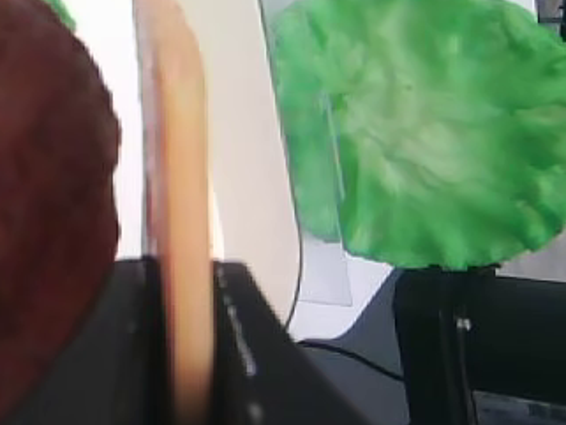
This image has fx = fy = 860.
Prompt: I need to know: is the point at (x=475, y=381) over 110 cm from the camera?
Response: Nope

Prompt: Between the cheese located at (x=175, y=119) and the point at (x=309, y=221), how far is it? Use cm. Digits only.
Response: 21.7

Prompt: Camera distance of the cheese located at (x=175, y=119)? Use cm. Digits only.
Response: 9.3

Prompt: distance camera the point at (x=454, y=346)
Use cm. Digits only.
Response: 49.1

Prompt: Which one's nearer, the point at (x=154, y=265) or the point at (x=309, y=221)?
Response: point at (x=154, y=265)

Prompt: Depth of the point at (x=101, y=85) from the viewer? Use cm. Digits only.
Response: 16.5

